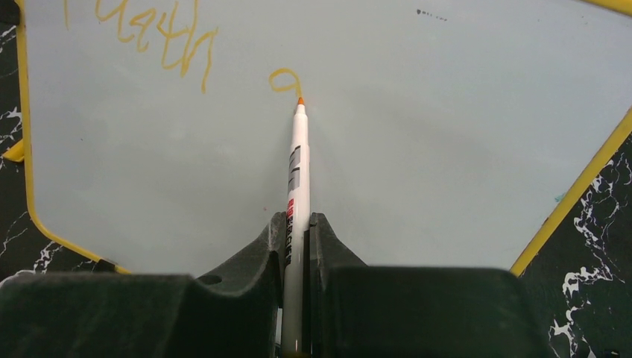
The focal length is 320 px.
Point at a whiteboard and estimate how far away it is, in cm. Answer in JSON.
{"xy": [468, 93], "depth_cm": 15.6}
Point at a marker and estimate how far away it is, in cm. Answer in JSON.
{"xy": [291, 333], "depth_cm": 10.5}
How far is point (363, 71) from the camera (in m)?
0.164
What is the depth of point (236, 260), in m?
0.089
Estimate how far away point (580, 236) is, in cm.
35.9
